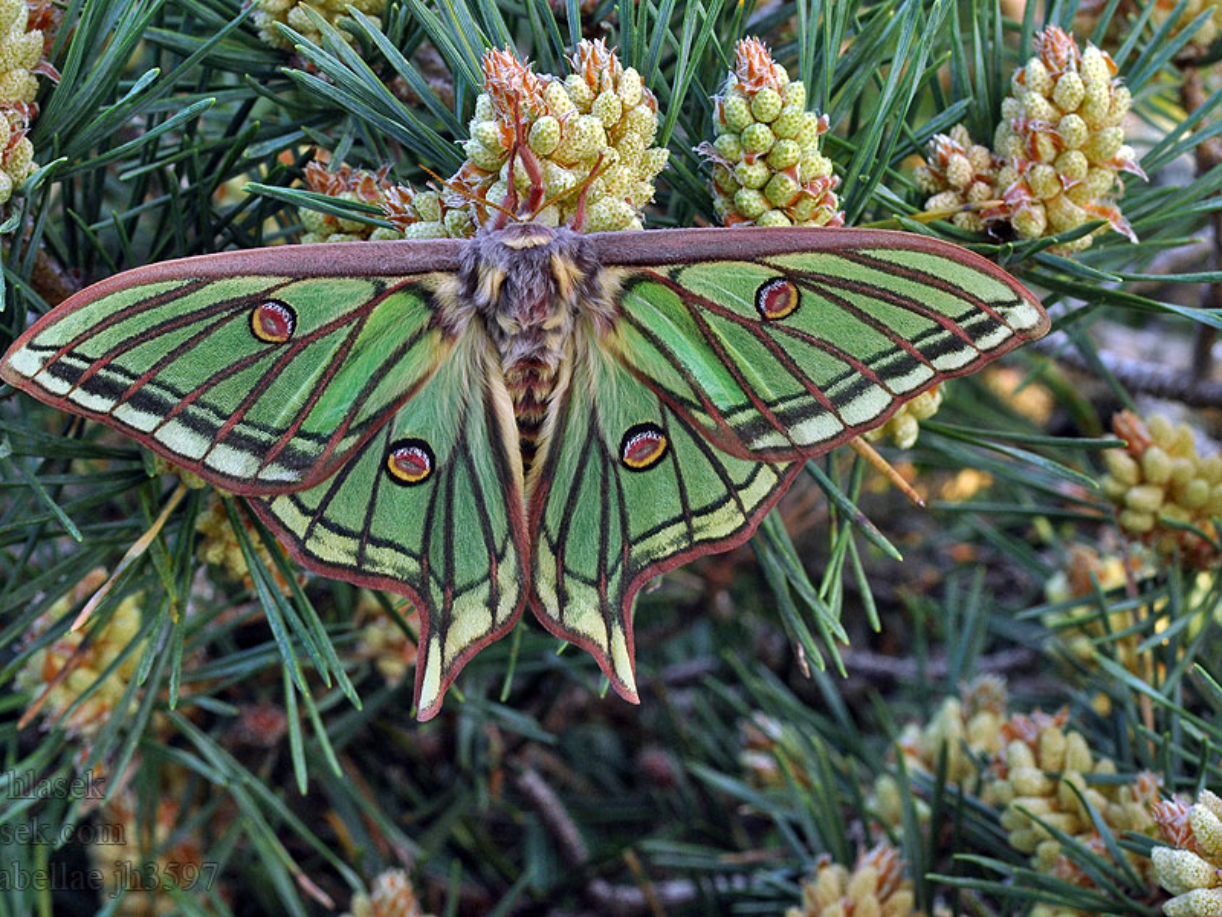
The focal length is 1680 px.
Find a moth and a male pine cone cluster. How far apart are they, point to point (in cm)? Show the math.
Moth: at (520, 396), depth ≈ 14.7 cm
Male pine cone cluster: at (1042, 150), depth ≈ 13.5 cm
Offset in the image plane ≈ 4.6 cm
Depth offset = 14.7 − 13.5 = 1.2 cm
Straight-line distance = √(offset in the image plane² + depth offset²) = √(4.6² + 1.2²) = 4.8 cm
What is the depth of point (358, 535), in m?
0.141
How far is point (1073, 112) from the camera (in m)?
0.135
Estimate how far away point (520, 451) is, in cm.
14.8
